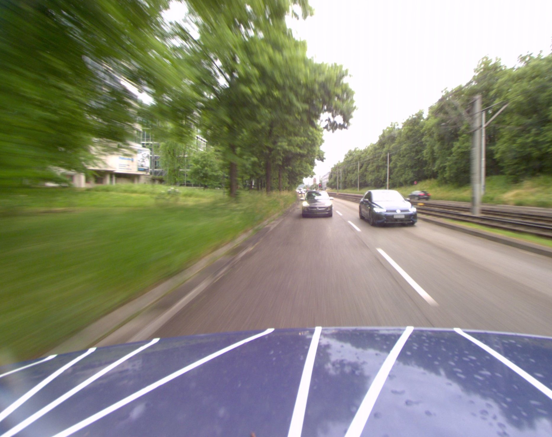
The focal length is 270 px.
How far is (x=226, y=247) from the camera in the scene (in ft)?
23.0

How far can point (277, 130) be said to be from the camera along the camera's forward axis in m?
12.4

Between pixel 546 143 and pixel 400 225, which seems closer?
pixel 400 225

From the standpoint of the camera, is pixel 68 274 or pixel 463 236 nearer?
pixel 68 274

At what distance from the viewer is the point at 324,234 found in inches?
392

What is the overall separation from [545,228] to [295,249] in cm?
1041

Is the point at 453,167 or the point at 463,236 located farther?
the point at 453,167

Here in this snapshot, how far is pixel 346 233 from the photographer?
978 cm

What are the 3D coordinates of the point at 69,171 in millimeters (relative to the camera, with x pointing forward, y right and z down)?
(4994, -3293, -805)

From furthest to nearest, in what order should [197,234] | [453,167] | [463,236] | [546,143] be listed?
1. [453,167]
2. [546,143]
3. [463,236]
4. [197,234]

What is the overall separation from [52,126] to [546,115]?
38035 mm

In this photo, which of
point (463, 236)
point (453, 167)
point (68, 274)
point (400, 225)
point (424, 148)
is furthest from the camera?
point (424, 148)

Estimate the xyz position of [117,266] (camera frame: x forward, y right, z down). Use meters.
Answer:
(3.84, -1.92, 0.57)

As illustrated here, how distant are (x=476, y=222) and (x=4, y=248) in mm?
15877

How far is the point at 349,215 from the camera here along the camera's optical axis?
15.9m

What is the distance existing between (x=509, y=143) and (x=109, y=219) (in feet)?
124

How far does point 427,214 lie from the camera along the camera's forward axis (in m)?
14.7

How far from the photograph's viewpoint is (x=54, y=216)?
17.9 meters

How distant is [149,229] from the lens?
25.5 ft

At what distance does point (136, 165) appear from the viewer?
49.6 m

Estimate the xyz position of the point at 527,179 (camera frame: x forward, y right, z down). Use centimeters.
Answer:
(2504, 2733, -404)

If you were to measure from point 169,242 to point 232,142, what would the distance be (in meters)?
4.88

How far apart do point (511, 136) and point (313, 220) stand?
92.5 ft
